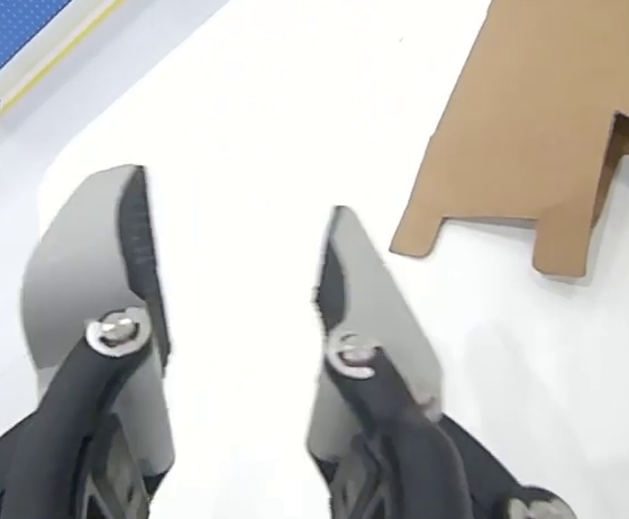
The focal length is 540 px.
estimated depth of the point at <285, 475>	21.0 cm
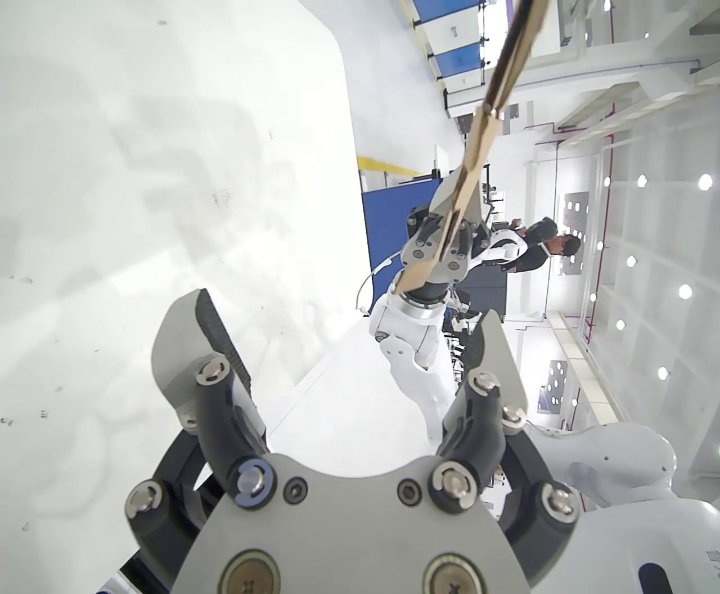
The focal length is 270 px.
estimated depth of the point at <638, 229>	511.1 cm
